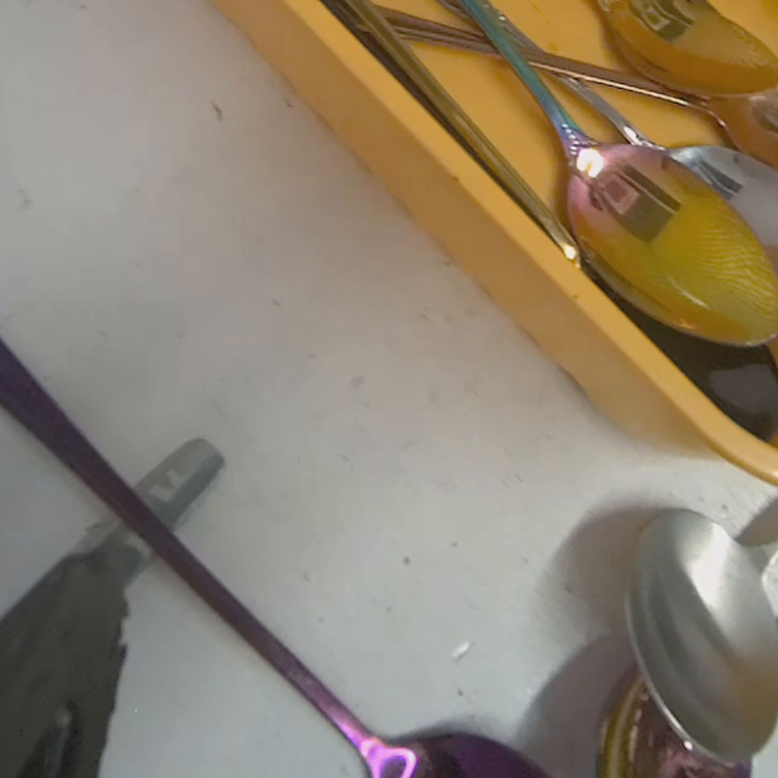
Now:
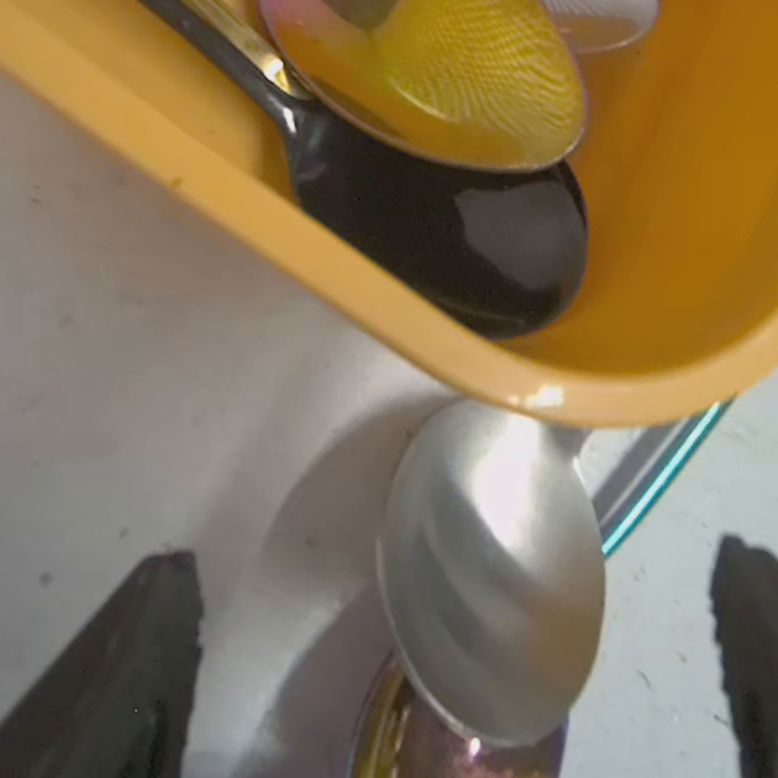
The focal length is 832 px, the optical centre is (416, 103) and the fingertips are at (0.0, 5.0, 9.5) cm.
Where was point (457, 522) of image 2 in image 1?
[678, 579]
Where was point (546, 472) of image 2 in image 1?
[739, 575]
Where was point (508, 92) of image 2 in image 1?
[732, 291]
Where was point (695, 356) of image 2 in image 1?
out of view
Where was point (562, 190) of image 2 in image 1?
[767, 369]
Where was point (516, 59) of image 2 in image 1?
[738, 271]
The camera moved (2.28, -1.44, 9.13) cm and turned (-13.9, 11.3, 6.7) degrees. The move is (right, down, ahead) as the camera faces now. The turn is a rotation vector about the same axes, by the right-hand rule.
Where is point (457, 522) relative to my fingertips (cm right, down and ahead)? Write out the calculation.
Match in image 1: (678, 579)
Lens distortion: small
With the camera's turn undone = (678, 579) rotated by (13.9, -11.3, -6.7) degrees = (525, 306)
Parallax in y = 306 - 522 = -216 px
Pixels from centre = 306 - 103 = 203 px
Depth = (focal length * move down - pixels from centre * move ahead) / parallax = (832 * (-1.44) - 203 * 9.13) / (-216) = (-1198.08 - 1853.39) / (-216) = -3051.47 / (-216) = 14.1 cm
Right of the camera: about 0.7 cm
Down from the camera: about 6.6 cm
Offset = (right, down, depth) - fingertips = (0.7, 6.6, 14.1) - (0.0, 5.0, 9.5) = (0.7, 1.6, 4.6) cm
Between the fingers? no
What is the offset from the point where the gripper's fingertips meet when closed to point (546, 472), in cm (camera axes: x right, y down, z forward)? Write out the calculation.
Match in image 1: (739, 575)
Lens distortion: small, but non-square pixels can throw off triangulation
Depth: about 14.4 cm
Right of the camera: about 2.2 cm
Down from the camera: about 6.0 cm
Offset = (right, down, depth) - fingertips = (2.2, 6.0, 14.4) - (0.0, 5.0, 9.5) = (2.2, 1.0, 4.9) cm
Between the fingers? no
